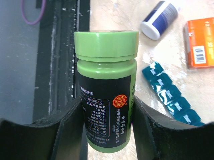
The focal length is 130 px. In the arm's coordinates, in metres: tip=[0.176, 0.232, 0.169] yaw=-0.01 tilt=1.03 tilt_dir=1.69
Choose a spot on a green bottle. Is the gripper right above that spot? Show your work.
Green bottle: at (105, 96)
Where the gripper would land: (108, 97)
Gap right in the picture: about 0.009 m, after correcting for the viewing angle (in raw pixels, the point is left of the landing spot)
Gap up in the picture: about -0.001 m
Picture right, in the arm's axes = (cos(yaw), sin(yaw)) = (cos(-0.01), sin(-0.01)) = (1.000, -0.010)
Picture up, in the arm's axes = (-sin(yaw), cos(yaw)) = (0.010, 1.000)
Move = gap right * picture right + gap up * picture up = 0.009 * (1.000, -0.010) + (-0.001) * (0.010, 1.000) = (0.009, -0.001) m
Target = tip + move = (0.176, 0.232) + (0.009, -0.001) = (0.185, 0.231) m
Length of the move = sqrt(0.009^2 + (-0.001)^2) = 0.009 m
Lined up (within 0.02 m)? 0.009 < 0.02, so yes
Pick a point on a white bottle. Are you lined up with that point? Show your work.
White bottle: at (159, 20)
Where the gripper would land: (108, 97)
Gap right in the picture: about 0.078 m
Gap up in the picture: about 0.154 m
Picture right, in the arm's axes = (cos(yaw), sin(yaw)) = (cos(-0.01), sin(-0.01)) = (1.000, -0.010)
Picture up, in the arm's axes = (-sin(yaw), cos(yaw)) = (0.010, 1.000)
Move = gap right * picture right + gap up * picture up = 0.078 * (1.000, -0.010) + 0.154 * (0.010, 1.000) = (0.080, 0.153) m
Target = tip + move = (0.176, 0.232) + (0.080, 0.153) = (0.256, 0.385) m
Length of the move = sqrt(0.080^2 + 0.153^2) = 0.173 m
Lined up (within 0.02 m)? 0.173 >= 0.02, so no
